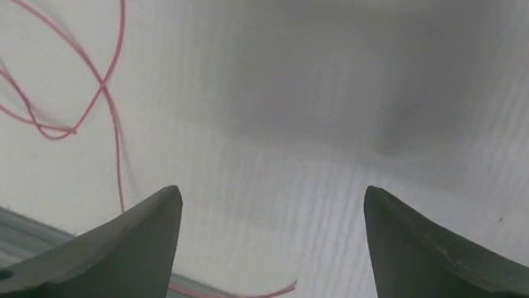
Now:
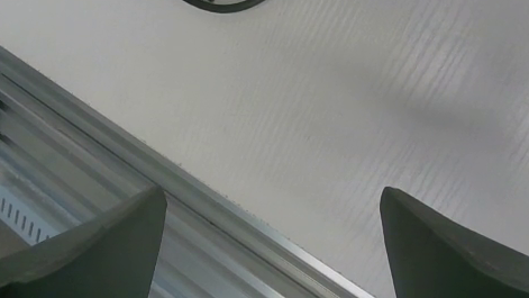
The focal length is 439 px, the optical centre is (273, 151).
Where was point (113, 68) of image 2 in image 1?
out of view
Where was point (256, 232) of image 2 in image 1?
hidden
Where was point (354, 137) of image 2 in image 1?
[184, 130]
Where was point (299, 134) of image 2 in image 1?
[117, 141]
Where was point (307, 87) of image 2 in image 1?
[97, 75]
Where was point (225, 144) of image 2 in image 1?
[42, 174]
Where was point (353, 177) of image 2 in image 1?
[204, 181]
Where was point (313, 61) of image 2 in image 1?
[89, 36]
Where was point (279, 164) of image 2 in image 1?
[112, 185]
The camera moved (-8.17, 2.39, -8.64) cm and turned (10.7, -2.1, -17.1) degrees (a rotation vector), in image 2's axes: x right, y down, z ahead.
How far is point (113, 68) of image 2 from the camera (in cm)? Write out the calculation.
Match in image 1: out of view, so can't triangulate
Depth ≈ 34.6 cm
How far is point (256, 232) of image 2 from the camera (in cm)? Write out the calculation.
Match in image 1: hidden, so can't triangulate
Depth ≈ 31.6 cm
